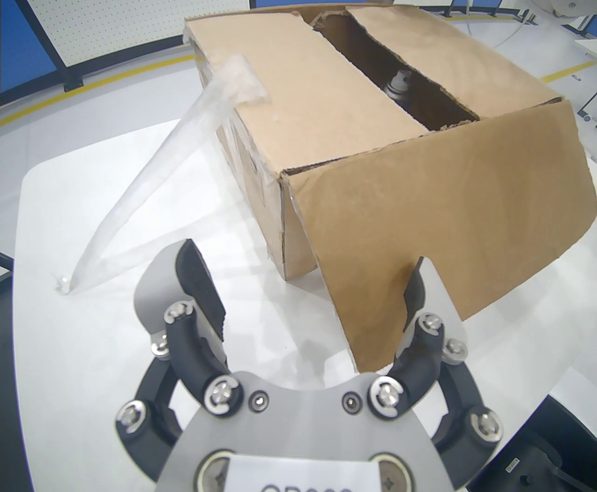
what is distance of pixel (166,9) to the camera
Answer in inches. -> Somewhere near 56.6 inches.
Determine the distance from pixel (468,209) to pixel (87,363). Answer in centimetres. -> They're about 35.7 centimetres apart.
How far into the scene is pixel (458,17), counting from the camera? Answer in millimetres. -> Depth: 2404 millimetres.
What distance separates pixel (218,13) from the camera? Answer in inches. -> 8.3 inches or so.
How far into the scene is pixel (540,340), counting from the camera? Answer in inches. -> 9.0 inches, roughly.
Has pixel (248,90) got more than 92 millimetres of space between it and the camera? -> yes
